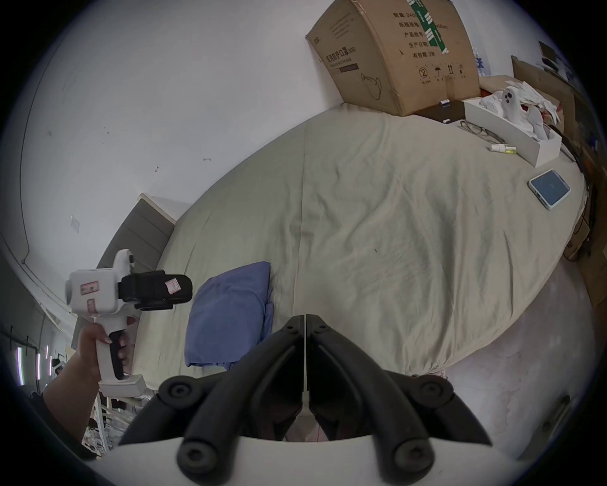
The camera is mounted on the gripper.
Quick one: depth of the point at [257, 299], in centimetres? 29.2 cm
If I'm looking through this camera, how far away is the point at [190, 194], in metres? 1.115 m
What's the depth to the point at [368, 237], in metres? 0.278 m
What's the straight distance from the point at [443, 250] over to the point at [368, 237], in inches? 4.7 in
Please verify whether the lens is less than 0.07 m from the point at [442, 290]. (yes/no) No
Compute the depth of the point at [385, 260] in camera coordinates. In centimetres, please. 24.3 cm
